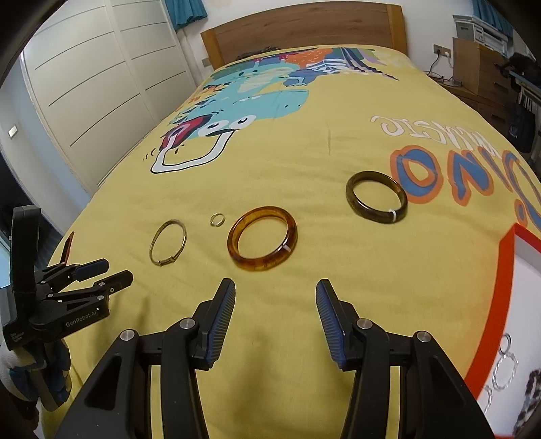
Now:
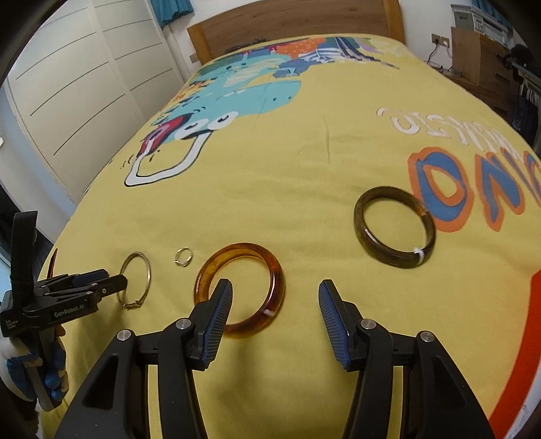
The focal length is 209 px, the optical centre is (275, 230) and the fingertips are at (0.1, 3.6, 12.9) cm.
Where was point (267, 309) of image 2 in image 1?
[285, 245]
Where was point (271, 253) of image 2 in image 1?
[287, 212]
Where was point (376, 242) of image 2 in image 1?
[362, 205]
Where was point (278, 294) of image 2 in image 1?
[293, 237]
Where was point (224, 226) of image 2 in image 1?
[249, 196]
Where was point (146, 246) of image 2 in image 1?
[181, 214]
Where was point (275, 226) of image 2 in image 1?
[290, 196]
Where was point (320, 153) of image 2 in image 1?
[322, 148]
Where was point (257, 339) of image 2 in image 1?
[277, 270]
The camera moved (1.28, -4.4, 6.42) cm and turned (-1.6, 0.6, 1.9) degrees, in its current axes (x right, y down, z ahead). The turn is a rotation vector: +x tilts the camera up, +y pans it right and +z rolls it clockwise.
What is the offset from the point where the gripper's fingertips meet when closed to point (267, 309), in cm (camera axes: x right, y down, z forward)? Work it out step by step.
Match in image 1: (285, 245)
Lens distortion: small
Corrected for the turn = (285, 245) rotated by (1.6, -0.6, -1.9) degrees = (283, 239)
Shift in y = 239 - 309 = -70 px
Pixels from centre = 239 - 230 = 9 px
Depth = (focal length × move down - pixels from centre × move ahead) / shift = (209 × (-4.4) - 9 × 6.42) / (-70) = (-919.6 - 57.78) / (-70) = -977.38 / (-70) = 14.0 cm
Right of the camera ≈ -0.6 cm
Down from the camera ≈ 5.6 cm
From the fingertips = (right, down, depth) - fingertips = (-0.6, 5.6, 14.0) - (0.1, 3.6, 12.9) = (-0.7, 2.0, 1.1) cm
Between the fingers? no
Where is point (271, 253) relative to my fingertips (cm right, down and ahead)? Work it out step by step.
Match in image 1: (287, 212)
Lens distortion: small
Corrected for the turn = (287, 212) rotated by (1.6, -0.6, -1.9) degrees = (284, 206)
Shift in y = 206 - 253 = -47 px
Pixels from centre = 206 - 230 = -24 px
Depth = (focal length × move down - pixels from centre × move ahead) / shift = (209 × (-4.4) - (-24) × 6.42) / (-47) = (-919.6 - (-154.08)) / (-47) = -765.52 / (-47) = 16.3 cm
Right of the camera = (x - centre x) × depth / focal length = (271 - 275) × 16.3 / 209 = -0.3 cm
Down from the camera = (y - centre y) × depth / focal length = (253 - 230) × 16.3 / 209 = 1.8 cm
From the fingertips = (right, down, depth) - fingertips = (-0.3, 1.8, 16.3) - (0.1, 3.6, 12.9) = (-0.4, -1.8, 3.4) cm
Between the fingers? no
